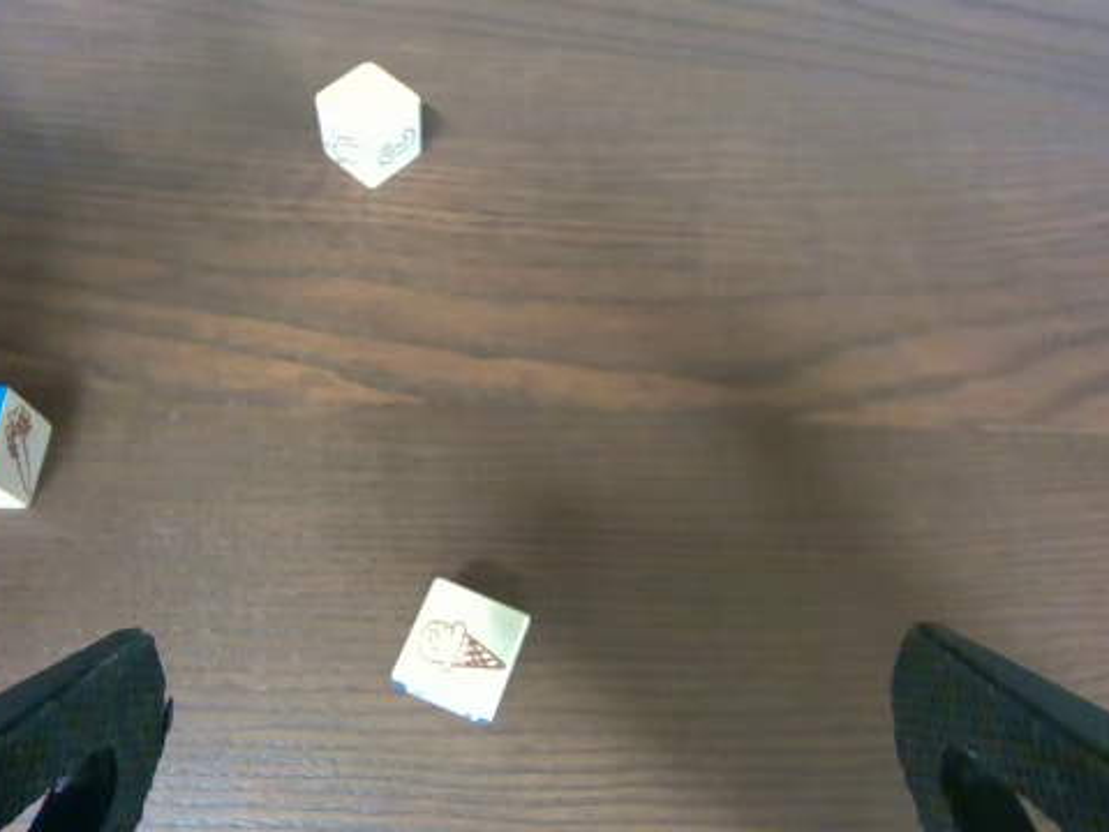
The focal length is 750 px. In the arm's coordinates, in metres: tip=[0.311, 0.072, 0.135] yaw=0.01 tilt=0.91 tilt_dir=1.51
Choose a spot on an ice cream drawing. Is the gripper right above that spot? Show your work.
Ice cream drawing: pixel (449, 648)
Going straight down, the gripper lands at: (478, 753)
Gap right in the picture ≈ -0.010 m
Gap up in the picture ≈ 0.025 m
Picture right, in the arm's axes = (cos(yaw), sin(yaw)) = (cos(0.01), sin(0.01)) = (1.000, 0.010)
Picture up, in the arm's axes = (-sin(yaw), cos(yaw)) = (-0.010, 1.000)
Move = gap right · picture right + gap up · picture up = -0.010 · (1.000, 0.010) + 0.025 · (-0.010, 1.000) = (-0.010, 0.025) m
New position = tip + move = (0.311, 0.072) + (-0.010, 0.025) = (0.301, 0.097) m
Distance to move = √((-0.010)² + 0.025²) = 0.027 m
Lined up (within 0.02 m)? 0.027 ≥ 0.02, so no
